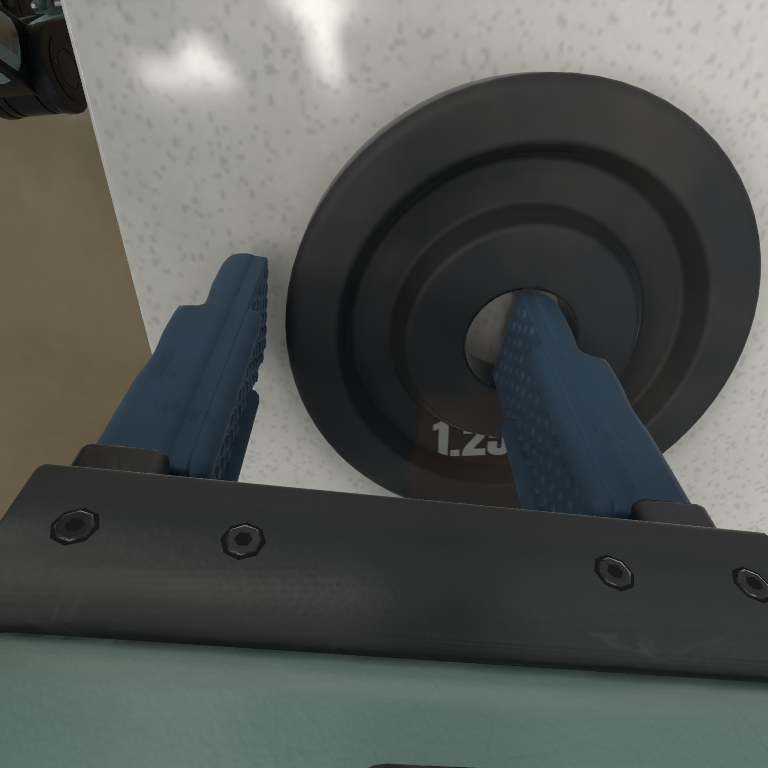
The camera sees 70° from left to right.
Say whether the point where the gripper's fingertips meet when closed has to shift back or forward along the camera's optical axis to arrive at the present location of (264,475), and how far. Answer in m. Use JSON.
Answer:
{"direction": "forward", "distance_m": 0.042}

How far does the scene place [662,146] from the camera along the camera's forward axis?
127 mm

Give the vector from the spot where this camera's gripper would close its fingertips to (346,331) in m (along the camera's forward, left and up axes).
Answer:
(0.001, 0.012, -0.003)

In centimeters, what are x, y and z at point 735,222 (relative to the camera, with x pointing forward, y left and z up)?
(13.7, -8.8, 4.0)

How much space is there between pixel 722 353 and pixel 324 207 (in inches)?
4.62

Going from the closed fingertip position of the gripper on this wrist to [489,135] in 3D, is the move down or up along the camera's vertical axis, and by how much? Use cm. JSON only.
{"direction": "up", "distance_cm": 3.9}

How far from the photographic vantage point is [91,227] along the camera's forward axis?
1.039m

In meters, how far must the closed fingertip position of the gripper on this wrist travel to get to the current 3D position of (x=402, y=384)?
0.022

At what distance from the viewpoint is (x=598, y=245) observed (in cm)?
13.9

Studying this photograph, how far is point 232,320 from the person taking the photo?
4.50 inches

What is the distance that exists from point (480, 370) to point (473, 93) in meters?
0.075

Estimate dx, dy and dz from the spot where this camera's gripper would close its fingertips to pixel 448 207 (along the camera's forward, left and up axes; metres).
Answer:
(-0.013, -0.015, 0.027)

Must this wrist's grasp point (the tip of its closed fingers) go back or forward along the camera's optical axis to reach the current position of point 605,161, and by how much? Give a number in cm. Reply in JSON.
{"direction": "back", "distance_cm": 2.0}

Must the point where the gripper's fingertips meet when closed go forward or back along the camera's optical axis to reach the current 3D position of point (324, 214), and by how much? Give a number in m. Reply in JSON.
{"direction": "back", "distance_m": 0.020}

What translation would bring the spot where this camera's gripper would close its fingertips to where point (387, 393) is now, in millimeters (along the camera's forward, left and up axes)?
(14, 0, -21)

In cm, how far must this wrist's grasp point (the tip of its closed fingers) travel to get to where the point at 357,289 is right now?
1.2

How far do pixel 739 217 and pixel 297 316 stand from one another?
0.374ft

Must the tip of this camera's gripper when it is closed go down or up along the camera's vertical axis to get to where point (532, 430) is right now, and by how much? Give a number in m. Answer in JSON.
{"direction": "down", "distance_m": 0.029}

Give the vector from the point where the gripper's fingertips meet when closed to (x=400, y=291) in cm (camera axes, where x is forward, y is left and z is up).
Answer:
(-0.3, -0.3, 0.7)

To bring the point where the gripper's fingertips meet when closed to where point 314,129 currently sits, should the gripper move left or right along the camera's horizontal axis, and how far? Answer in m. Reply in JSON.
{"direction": "left", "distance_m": 0.019}
